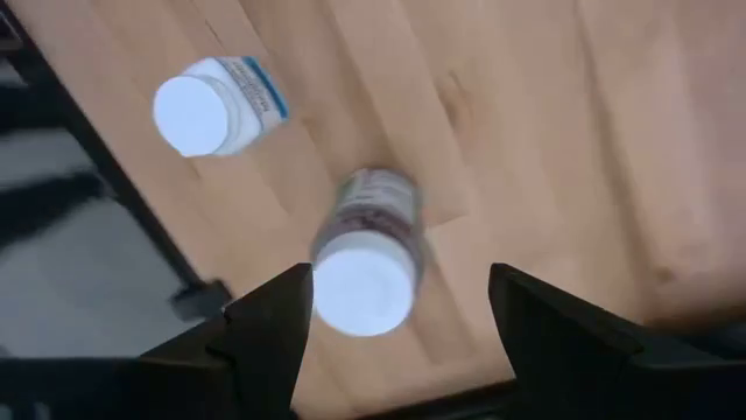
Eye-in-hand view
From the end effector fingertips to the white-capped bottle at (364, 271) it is 68 millimetres.
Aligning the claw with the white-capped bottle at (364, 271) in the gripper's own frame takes 14 millimetres left and 31 millimetres down.
